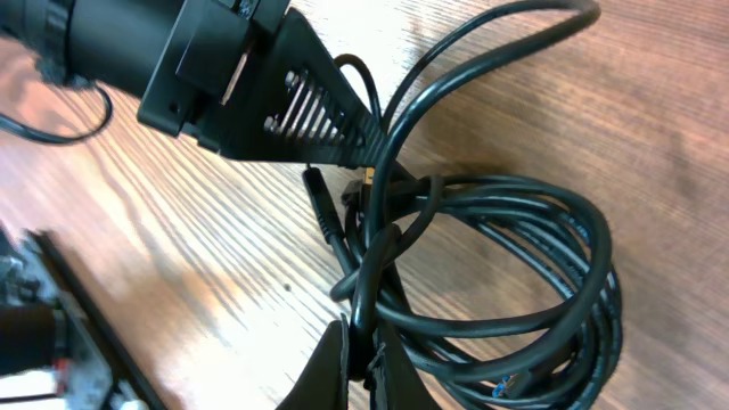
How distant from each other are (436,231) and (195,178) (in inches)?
8.85

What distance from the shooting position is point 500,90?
21.6 cm

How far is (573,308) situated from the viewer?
4.47 inches

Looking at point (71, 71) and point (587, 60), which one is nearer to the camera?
point (71, 71)

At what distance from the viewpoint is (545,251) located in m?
0.17

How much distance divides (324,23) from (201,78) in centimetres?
18.6

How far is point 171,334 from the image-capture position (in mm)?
326

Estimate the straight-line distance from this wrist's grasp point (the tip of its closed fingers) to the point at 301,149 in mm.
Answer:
96

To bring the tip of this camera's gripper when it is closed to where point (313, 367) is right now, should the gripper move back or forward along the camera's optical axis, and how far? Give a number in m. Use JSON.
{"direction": "back", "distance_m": 0.027}

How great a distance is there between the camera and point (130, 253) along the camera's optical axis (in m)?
0.36

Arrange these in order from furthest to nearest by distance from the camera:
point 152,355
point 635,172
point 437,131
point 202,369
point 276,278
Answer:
point 152,355 > point 202,369 > point 276,278 > point 437,131 > point 635,172

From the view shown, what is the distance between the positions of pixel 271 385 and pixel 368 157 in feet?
0.63

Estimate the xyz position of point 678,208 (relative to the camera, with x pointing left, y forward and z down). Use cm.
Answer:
(-15.1, 17.4, 0.3)

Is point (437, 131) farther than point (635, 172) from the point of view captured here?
Yes

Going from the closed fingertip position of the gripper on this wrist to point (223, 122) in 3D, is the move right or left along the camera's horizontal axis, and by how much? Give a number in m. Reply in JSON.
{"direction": "left", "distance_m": 0.052}

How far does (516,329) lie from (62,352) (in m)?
0.41

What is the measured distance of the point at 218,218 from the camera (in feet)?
1.03

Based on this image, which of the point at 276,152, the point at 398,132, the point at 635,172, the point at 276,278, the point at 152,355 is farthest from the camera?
the point at 152,355

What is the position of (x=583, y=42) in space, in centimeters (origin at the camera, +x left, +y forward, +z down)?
(-12.1, 19.8, -8.7)

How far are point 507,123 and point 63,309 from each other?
435 millimetres

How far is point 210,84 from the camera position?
125 millimetres

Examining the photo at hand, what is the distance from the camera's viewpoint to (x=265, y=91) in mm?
144

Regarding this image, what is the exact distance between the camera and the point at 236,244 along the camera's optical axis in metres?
0.30

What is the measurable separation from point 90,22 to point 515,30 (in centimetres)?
20.9

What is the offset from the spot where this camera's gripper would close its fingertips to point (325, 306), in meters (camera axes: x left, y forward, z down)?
(0.025, 0.161, 0.037)

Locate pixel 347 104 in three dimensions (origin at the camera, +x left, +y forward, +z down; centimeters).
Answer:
(0.6, 17.0, -4.6)

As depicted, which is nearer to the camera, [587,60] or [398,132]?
[398,132]
